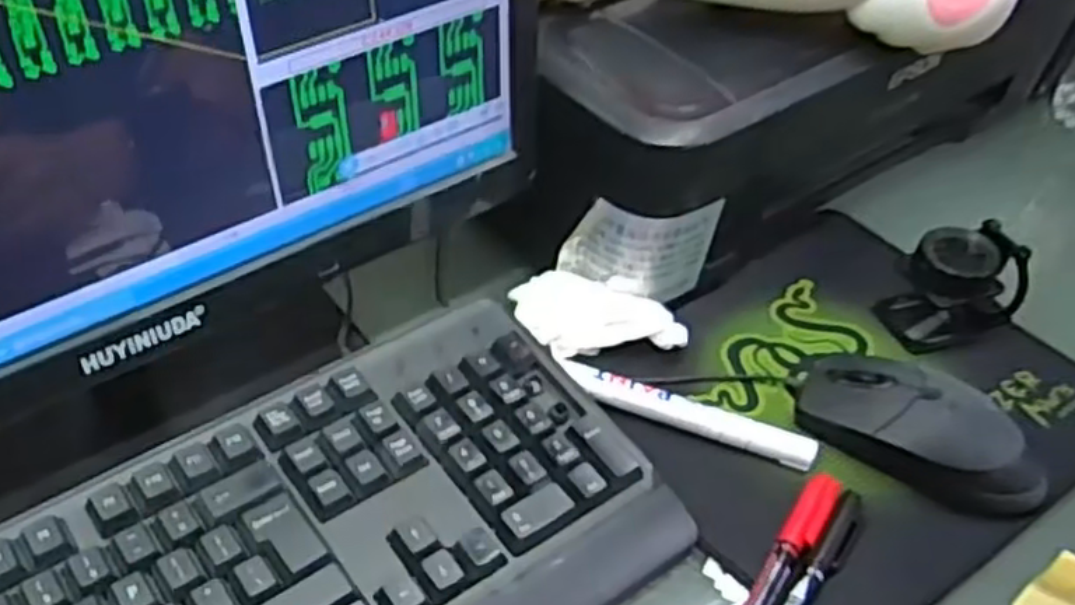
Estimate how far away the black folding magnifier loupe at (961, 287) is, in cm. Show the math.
Edge pixels: (875, 304), (1022, 303)
Real span: about 8.0 cm
Span in the image = sqrt((1022 - 875)^2 + (304 - 303)^2) = 147 px
Focal length: about 920 px
Distance = focal length * real span / span in the image = 920 * 8.0 / 147 = 50.1 cm
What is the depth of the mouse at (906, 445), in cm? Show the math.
Edge pixels: (801, 366), (1048, 494)
Real span: about 13.4 cm
Span in the image = sqrt((1048 - 801)^2 + (494 - 366)^2) = 278 px
Distance = focal length * real span / span in the image = 920 * 13.4 / 278 = 44.3 cm
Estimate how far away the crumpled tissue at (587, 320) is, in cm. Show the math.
Edge pixels: (515, 318), (664, 305)
Real span: about 8.1 cm
Span in the image = sqrt((664 - 515)^2 + (318 - 305)^2) = 150 px
Distance = focal length * real span / span in the image = 920 * 8.1 / 150 = 49.7 cm
